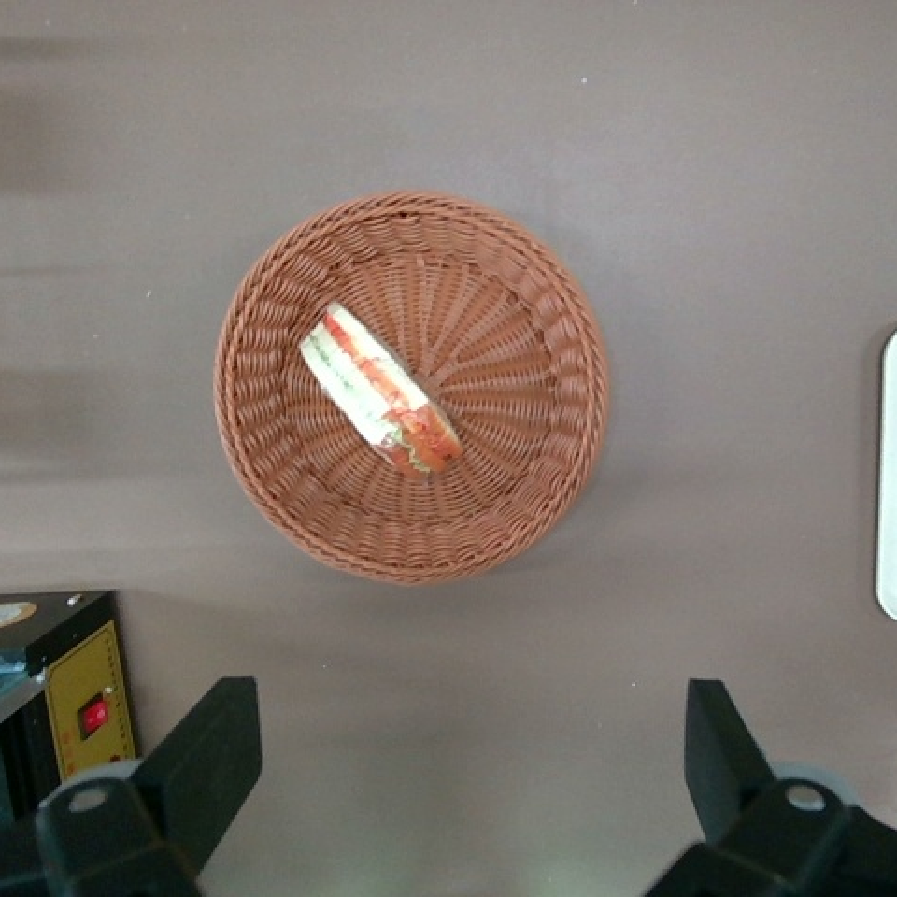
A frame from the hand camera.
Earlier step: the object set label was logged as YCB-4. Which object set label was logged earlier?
The object set label logged earlier was YCB-4.
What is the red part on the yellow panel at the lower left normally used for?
Switching a device on or off
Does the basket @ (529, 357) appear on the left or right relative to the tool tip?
right
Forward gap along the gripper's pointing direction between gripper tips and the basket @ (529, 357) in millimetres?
437 millimeters
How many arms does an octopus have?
Eight arms
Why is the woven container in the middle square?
It isn't square; the woven container is round.
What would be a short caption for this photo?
Robot gripper above a sandwich in a basket
